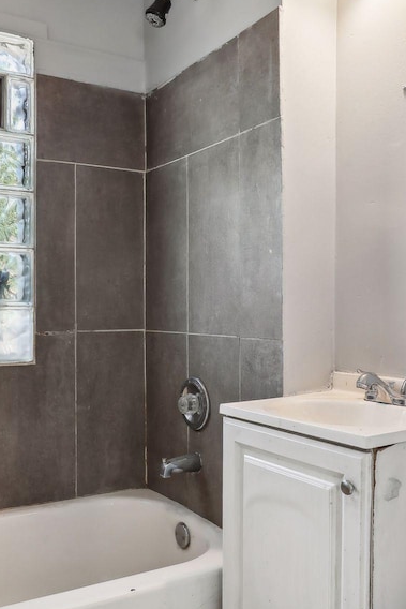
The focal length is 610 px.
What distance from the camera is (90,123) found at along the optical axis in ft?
7.80

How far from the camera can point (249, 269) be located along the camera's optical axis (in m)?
1.94

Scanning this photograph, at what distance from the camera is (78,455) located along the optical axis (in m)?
2.33

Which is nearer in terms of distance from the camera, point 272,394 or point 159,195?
point 272,394

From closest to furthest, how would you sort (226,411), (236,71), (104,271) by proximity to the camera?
(226,411)
(236,71)
(104,271)

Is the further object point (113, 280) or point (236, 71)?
point (113, 280)

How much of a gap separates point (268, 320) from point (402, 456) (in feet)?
2.21

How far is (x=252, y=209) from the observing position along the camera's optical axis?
193 centimetres

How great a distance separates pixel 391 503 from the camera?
127 centimetres

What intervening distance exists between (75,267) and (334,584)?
1.49 metres

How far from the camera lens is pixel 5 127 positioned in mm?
2193

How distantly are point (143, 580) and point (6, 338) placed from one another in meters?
1.01

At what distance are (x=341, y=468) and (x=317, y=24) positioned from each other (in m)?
1.35

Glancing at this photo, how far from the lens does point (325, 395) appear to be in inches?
71.6

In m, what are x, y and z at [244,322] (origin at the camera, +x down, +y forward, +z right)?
(0.06, 1.96, 0.13)

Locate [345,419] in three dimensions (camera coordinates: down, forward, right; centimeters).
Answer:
(32, 169, 39)

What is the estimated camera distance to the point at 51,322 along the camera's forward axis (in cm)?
227

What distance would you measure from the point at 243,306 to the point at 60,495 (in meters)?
1.04

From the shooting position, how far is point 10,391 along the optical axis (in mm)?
2185

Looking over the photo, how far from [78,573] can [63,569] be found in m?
0.06

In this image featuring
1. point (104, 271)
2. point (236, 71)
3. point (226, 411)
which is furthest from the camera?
point (104, 271)

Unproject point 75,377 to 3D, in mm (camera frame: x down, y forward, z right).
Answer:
(286, 2334, -497)

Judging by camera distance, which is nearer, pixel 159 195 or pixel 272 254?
pixel 272 254
